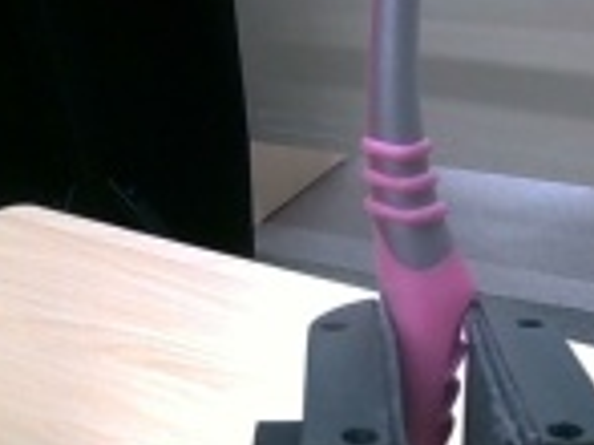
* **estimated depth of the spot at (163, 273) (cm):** 57.0
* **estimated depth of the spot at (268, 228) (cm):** 216.4
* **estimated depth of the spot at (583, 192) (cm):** 162.0
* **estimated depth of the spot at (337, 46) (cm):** 176.3
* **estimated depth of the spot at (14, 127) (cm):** 133.1
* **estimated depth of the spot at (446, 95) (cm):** 167.1
